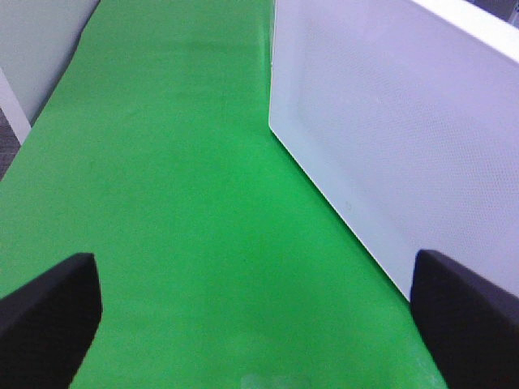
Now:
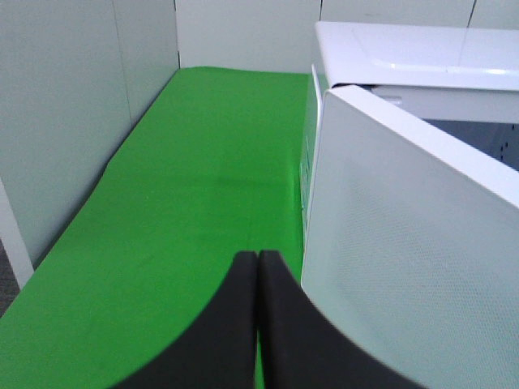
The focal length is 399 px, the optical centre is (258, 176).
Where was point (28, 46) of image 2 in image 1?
out of view
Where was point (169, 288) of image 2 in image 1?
[155, 135]
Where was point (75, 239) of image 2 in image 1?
[62, 99]
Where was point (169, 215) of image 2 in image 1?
[147, 77]
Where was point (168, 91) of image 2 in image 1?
out of view
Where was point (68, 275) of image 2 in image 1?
[63, 128]
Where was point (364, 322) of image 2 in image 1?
[317, 140]
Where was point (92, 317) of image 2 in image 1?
[91, 158]
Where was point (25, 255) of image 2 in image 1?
[19, 115]
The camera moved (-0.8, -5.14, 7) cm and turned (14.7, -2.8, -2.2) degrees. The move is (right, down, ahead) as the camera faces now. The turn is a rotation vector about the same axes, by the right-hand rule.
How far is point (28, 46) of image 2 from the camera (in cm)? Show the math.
Same point in image 1: out of view, so can't triangulate
Estimated depth ≈ 50.1 cm
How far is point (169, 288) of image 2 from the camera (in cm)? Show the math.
Same point in image 1: (155, 135)
Lens distortion: small
Without the rotation = (155, 135) rotated by (-14.7, 2.8, 2.2) degrees = (175, 234)
Disparity in y = 234 − 288 = -54 px
Pixels from centre = 234 − 176 = 58 px
Depth = (focal length × move down − pixels from centre × move ahead) / disparity = (399 × (-5.14) − 58 × 7) / (-54) = (-2050.86 − 406) / (-54) = -2456.86 / (-54) = 45.5 cm
